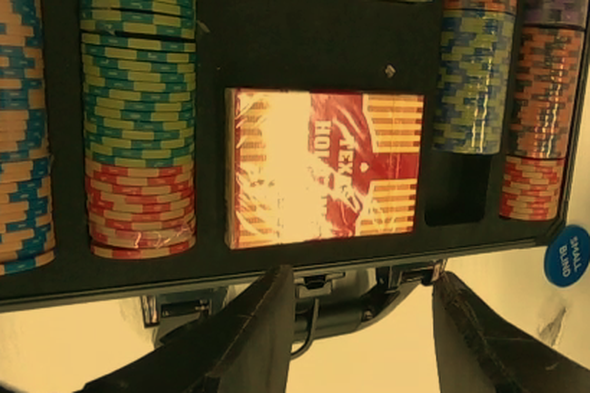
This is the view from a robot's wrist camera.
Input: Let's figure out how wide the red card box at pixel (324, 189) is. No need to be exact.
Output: 0.06 meters
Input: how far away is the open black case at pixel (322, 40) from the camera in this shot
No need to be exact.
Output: 0.24 meters
